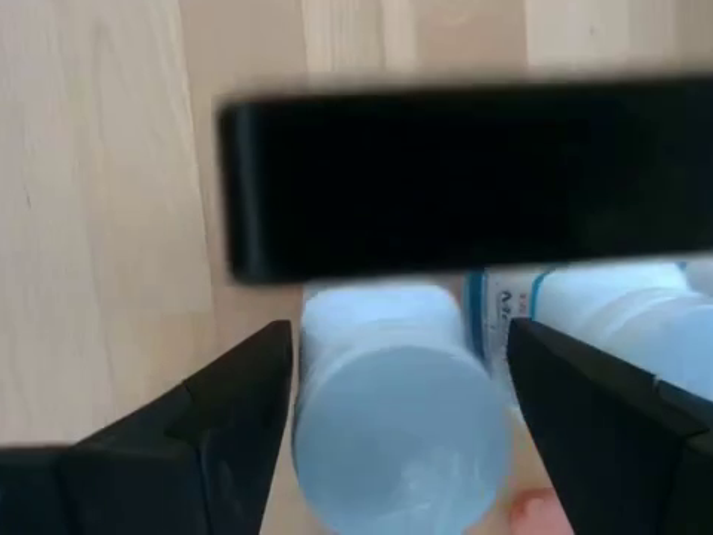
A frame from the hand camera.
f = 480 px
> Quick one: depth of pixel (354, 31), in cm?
19.4 cm
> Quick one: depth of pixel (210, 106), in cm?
19.2 cm
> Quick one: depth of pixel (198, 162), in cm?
19.4 cm
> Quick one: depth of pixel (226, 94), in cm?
19.2 cm
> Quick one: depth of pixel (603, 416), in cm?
7.2 cm
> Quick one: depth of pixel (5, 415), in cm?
19.9 cm
